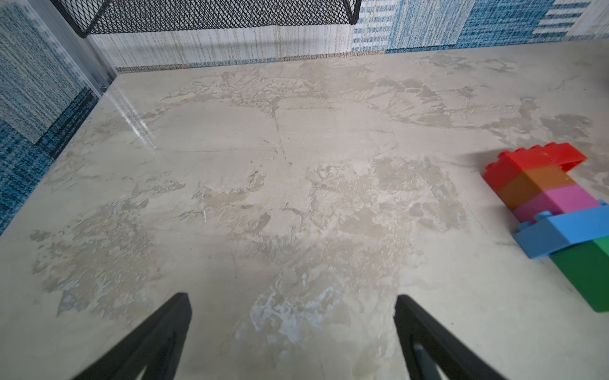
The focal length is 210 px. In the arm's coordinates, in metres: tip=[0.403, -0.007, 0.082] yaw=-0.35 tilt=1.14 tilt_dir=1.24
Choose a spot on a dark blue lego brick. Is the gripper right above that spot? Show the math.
Dark blue lego brick: at (546, 239)
Going straight down, the gripper lands at: (298, 324)
Gap right in the image ≈ 0.181 m
Gap up in the image ≈ 0.046 m
Image right, in the arm's axes = (cos(yaw), sin(yaw)) = (cos(-0.35), sin(-0.35)) = (0.939, -0.343)
Image up, in the arm's axes = (-sin(yaw), cos(yaw)) = (0.343, 0.939)
Move = gap right × image right + gap up × image up = 0.181 × (0.939, -0.343) + 0.046 × (0.343, 0.939) = (0.186, -0.019) m
New position = tip + move = (0.403, -0.007) + (0.186, -0.019) = (0.589, -0.026) m
Length of the move = √(0.186² + (-0.019)²) = 0.187 m
Lined up (within 0.02 m)? 0.187 ≥ 0.02, so no
